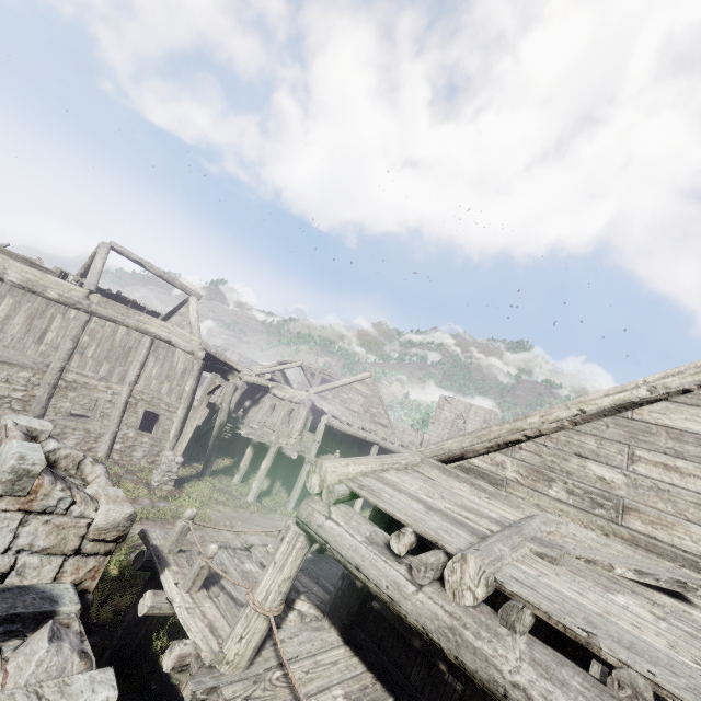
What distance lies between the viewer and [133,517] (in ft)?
14.0

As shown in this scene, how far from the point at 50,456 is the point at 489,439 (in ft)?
20.9

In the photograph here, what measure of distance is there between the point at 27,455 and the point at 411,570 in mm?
4087

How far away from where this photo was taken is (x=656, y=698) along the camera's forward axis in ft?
11.6

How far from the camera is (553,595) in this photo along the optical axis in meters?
3.11

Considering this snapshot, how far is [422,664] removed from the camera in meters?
4.96

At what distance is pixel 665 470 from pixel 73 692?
21.4 feet

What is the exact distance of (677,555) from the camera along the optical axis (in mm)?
4148

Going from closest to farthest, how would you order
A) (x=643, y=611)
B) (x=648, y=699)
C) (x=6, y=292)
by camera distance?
(x=648, y=699) → (x=643, y=611) → (x=6, y=292)

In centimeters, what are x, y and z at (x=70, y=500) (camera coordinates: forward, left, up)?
(381, 305, -163)

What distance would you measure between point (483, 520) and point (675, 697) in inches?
83.8

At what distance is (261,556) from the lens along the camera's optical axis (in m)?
7.32

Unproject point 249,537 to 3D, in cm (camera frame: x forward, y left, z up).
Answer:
(798, 231, -425)

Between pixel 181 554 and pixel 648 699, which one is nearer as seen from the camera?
pixel 648 699

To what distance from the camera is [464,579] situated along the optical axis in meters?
3.25

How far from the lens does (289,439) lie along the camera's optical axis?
20234 millimetres

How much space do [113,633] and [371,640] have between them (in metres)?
4.76

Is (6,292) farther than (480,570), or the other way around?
(6,292)

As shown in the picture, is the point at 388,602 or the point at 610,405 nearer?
the point at 388,602

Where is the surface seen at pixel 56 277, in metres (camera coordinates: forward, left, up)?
(12.76, 10.70, 2.65)

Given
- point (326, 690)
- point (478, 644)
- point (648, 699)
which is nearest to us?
point (648, 699)

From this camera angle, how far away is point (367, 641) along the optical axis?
548 centimetres

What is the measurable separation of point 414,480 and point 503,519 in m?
1.29
